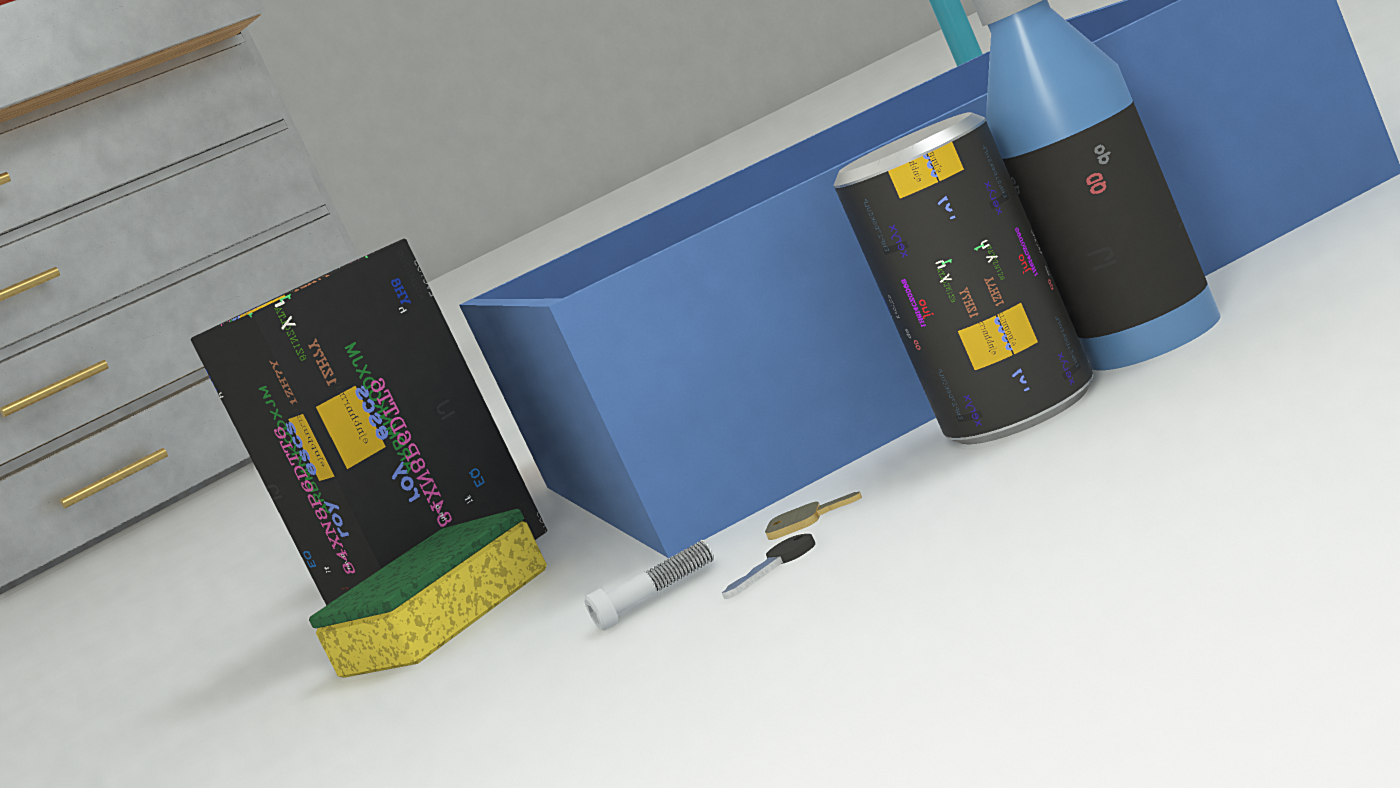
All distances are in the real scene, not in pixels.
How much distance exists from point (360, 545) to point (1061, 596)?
0.436 metres

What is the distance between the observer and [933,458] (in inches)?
28.84

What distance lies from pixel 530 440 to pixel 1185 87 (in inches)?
16.38

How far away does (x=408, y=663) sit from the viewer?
0.788 m

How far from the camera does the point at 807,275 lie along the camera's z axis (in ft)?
2.553

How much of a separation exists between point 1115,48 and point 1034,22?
10.5 centimetres

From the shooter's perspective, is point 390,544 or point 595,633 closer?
point 595,633

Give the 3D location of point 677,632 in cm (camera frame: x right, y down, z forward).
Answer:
(-0.8, 8.8, 65.8)

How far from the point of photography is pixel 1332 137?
0.841m

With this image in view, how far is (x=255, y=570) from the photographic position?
49.39 inches

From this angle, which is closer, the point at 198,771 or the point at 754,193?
the point at 198,771

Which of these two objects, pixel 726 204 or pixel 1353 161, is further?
pixel 726 204

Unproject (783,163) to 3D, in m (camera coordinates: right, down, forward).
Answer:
(0.050, -0.139, 1.077)

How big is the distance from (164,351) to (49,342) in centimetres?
12.4

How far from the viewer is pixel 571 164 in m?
4.966

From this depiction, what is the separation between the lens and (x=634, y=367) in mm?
760

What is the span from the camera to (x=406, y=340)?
2.942ft

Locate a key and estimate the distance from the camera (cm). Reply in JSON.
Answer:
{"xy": [805, 516], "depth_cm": 72.1}
